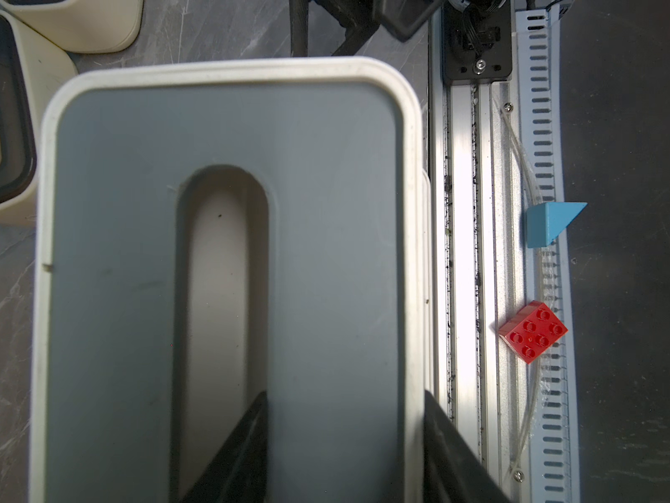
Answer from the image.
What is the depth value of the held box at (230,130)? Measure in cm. 8.5 cm
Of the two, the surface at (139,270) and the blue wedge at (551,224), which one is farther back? the blue wedge at (551,224)
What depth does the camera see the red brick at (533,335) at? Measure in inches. 10.3 in
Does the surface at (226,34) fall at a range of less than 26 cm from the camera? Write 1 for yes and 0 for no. 0
